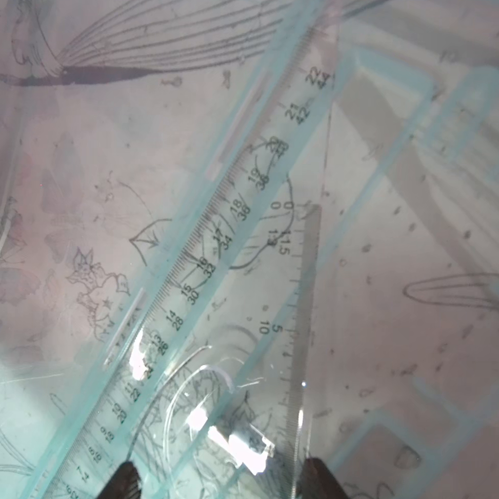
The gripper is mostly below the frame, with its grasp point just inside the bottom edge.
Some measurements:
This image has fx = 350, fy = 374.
what correction lines the end effector up with the set square at (x=303, y=303)? horizontal and vertical
[m]
right: 0.025m; up: 0.035m
what correction lines the end effector up with the straight ruler at (x=216, y=234)? horizontal and vertical
[m]
left: 0.002m; up: 0.049m
Give the straight-line distance between the round protractor at (x=188, y=410) and the tool tip. [m]
approx. 0.033m
How far should the end effector advance along its axis to be level with the set square at (x=303, y=303), in m?
approx. 0.032m
By how much should the gripper move forward to bring its tips level with the straight ruler at (x=216, y=234), in m?
approx. 0.053m
